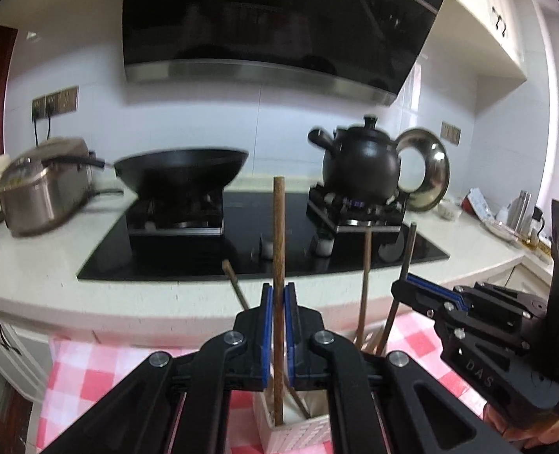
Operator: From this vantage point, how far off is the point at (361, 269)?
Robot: It's roughly 425 mm from the lens.
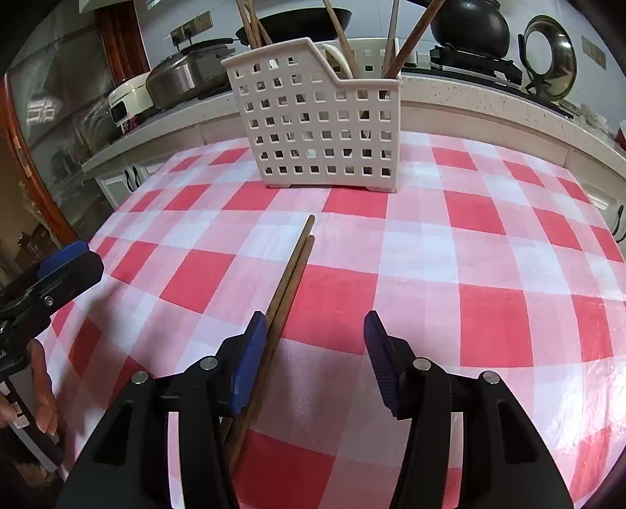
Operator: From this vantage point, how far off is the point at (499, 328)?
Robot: It's roughly 114 mm from the lens.
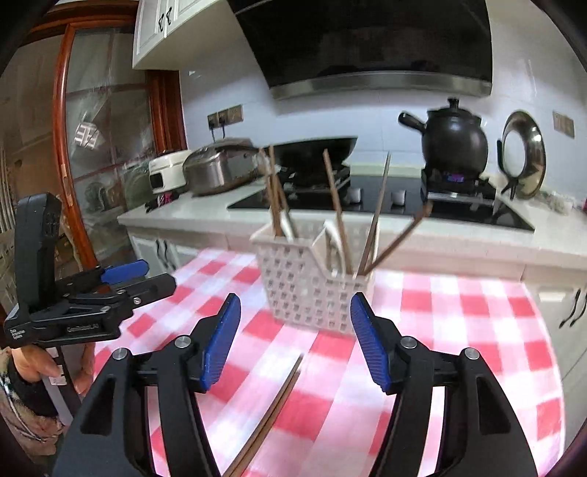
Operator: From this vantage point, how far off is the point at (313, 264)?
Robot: It's roughly 256 mm from the lens.
